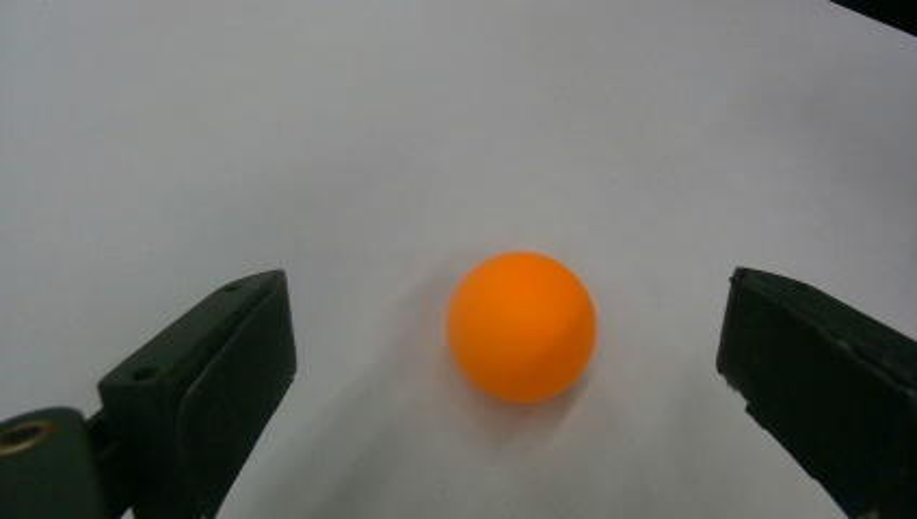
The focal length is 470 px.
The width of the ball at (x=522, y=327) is 0.04m.
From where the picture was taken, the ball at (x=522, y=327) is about 0.11m away.
